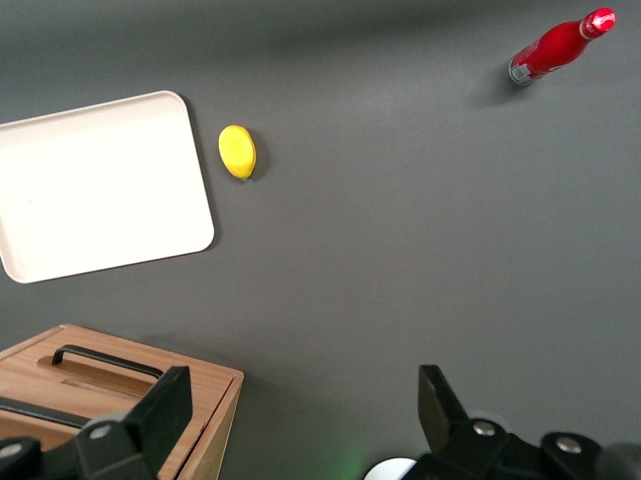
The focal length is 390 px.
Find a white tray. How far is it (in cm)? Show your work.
Location: (103, 189)
Endpoints: (79, 109), (112, 266)
Span in the image = √((112 - 79)² + (266 - 109)²) = 160 px
True span ≈ 26.9 cm
Depth = focal length · true span / span in the image = 390 · 26.9 / 160 = 65.6 cm
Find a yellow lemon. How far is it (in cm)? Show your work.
Location: (236, 145)
Endpoints: (232, 125), (243, 179)
Span in the image = √((243 - 232)² + (179 - 125)²) = 55 px
True span ≈ 8.5 cm
Depth = focal length · true span / span in the image = 390 · 8.5 / 55 = 60.3 cm
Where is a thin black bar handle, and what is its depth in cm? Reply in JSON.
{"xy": [70, 349], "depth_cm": 56.5}
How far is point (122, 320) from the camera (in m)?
0.69
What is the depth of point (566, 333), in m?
0.68
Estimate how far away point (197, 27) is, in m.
0.62
